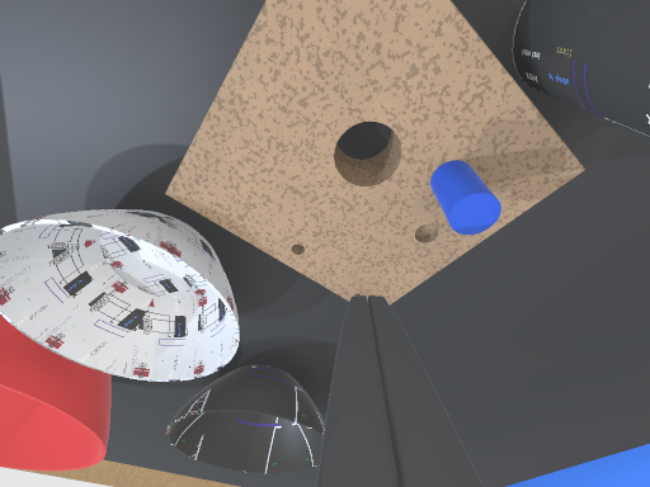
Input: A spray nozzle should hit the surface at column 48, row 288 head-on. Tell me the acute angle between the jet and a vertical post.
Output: 63 degrees
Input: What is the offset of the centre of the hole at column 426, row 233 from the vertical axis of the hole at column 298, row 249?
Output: 3in
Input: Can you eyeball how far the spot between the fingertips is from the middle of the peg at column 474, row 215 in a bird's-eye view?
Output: 2in
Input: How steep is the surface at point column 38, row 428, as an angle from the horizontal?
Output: 63 degrees
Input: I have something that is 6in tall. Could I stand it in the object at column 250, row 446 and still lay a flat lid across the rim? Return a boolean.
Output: false
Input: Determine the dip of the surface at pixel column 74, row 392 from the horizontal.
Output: 65 degrees
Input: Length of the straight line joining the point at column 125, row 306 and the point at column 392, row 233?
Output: 10in
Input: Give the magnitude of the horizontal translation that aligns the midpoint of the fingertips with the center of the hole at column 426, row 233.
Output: 2in
